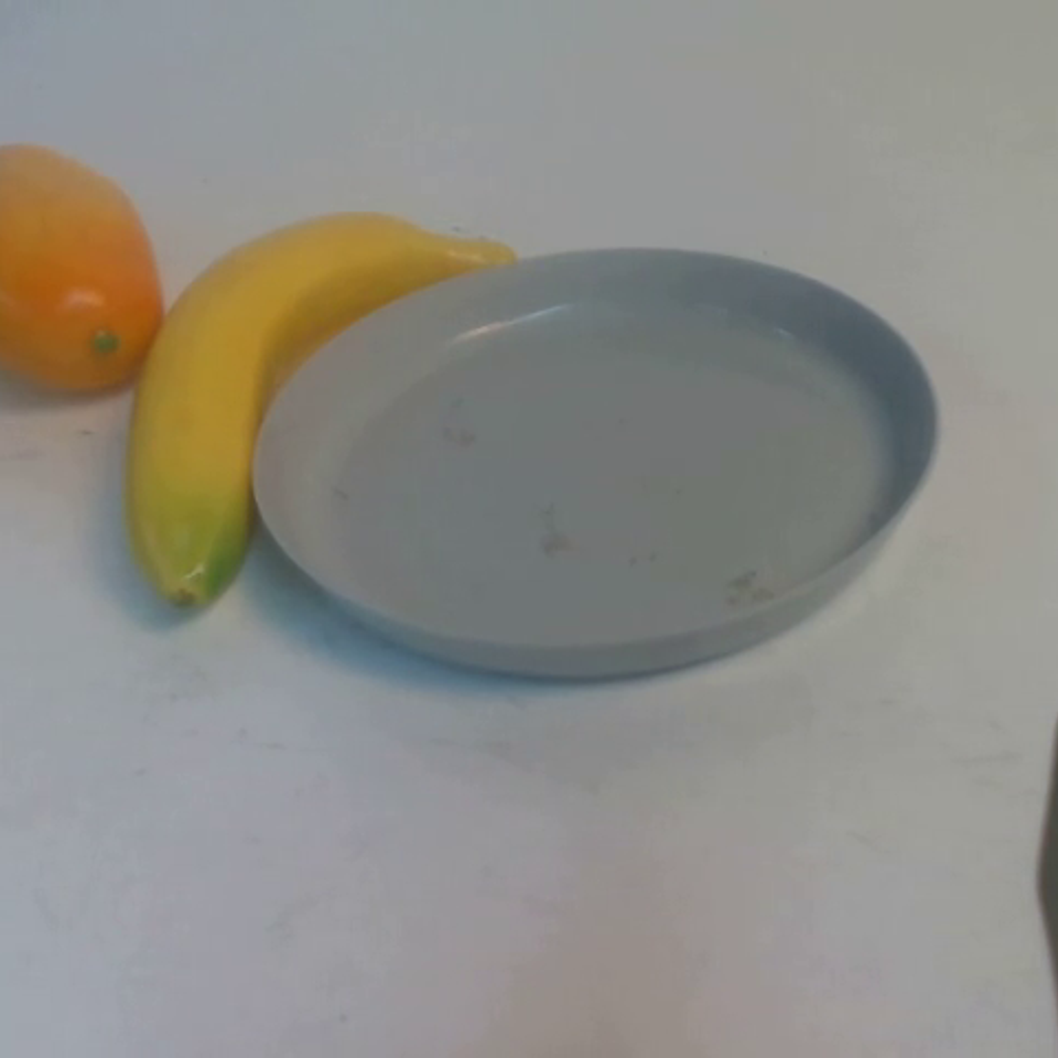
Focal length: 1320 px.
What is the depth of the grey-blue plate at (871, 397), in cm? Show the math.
Actual size ≈ 17.8 cm
Opposite edges: (256, 463), (926, 463)
Apparent size = 926 − 256 = 670 px
Distance from the camera = focal length × actual size ÷ apparent size = 1320 × 17.8 ÷ 670 = 35.1 cm
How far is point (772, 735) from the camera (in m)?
0.295
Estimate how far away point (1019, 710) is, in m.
0.297
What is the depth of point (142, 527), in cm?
33.2
